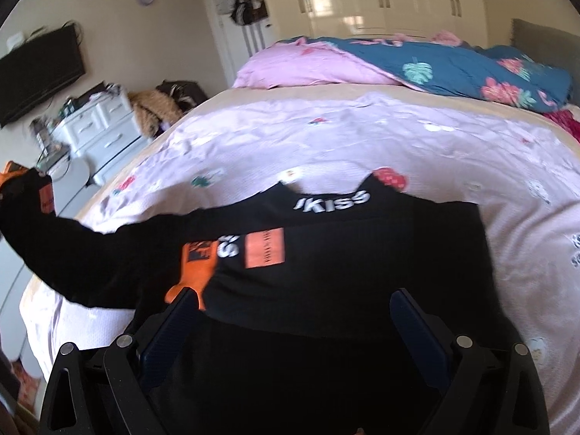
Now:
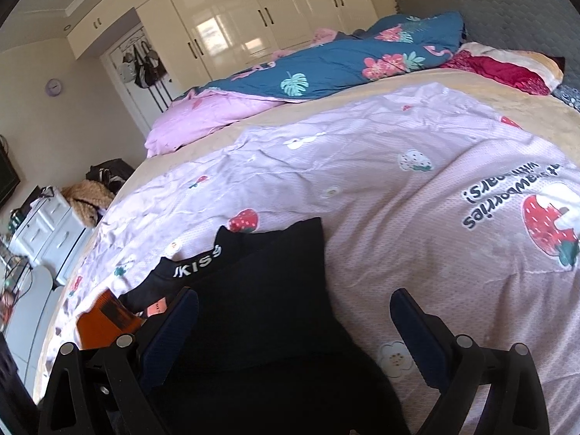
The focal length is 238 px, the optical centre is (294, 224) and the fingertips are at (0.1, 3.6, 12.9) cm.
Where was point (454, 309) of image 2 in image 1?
[567, 324]
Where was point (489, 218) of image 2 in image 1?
out of view
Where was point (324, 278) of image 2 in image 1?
[489, 264]
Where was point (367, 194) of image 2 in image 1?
[510, 202]
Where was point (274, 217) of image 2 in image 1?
[424, 186]
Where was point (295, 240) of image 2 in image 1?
[451, 217]
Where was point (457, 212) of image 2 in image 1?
[567, 249]
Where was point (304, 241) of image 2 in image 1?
[462, 222]
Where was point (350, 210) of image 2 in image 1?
[500, 211]
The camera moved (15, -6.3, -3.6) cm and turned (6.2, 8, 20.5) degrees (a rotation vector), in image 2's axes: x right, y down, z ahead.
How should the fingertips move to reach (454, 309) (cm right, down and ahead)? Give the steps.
Same point in image 1: (567, 324)
Lens distortion: too large to triangulate
Depth ~ 17.0 cm
Right of the camera ~ 14.5 cm
Down from the camera ~ 7.7 cm
Offset = (right, down, depth) - fingertips = (14.5, 7.7, 17.0) - (0.1, 3.6, 12.9) = (14.4, 4.1, 4.1) cm
Between the fingers? no
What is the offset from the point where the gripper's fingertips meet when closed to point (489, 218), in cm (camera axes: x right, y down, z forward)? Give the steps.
Same point in image 1: out of view, so can't triangulate
Depth ~ 21.7 cm
Right of the camera ~ 23.7 cm
Down from the camera ~ -0.8 cm
Offset = (right, down, depth) - fingertips = (23.7, -0.8, 21.7) - (0.1, 3.6, 12.9) = (23.6, -4.4, 8.8) cm
Between the fingers? no
